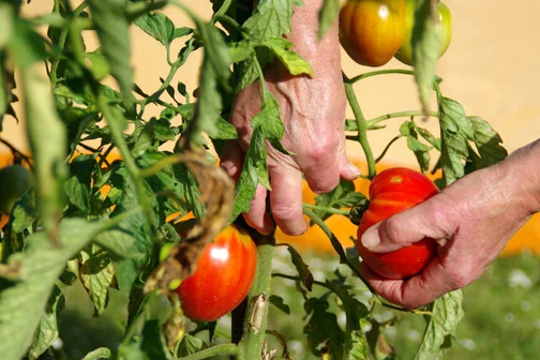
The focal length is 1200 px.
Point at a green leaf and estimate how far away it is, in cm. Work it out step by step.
Location: (45, 145)
Edges: (34, 65), (54, 239)
Apparent size = sqrt((54 - 34)^2 + (239 - 65)^2) = 175 px
True size ≈ 10.0 cm
Depth = focal length * true size / apparent size = 1200 * 10.0 / 175 = 68.6 cm
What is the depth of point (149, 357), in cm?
85.3
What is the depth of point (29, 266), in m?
0.796
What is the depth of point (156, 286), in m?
0.877
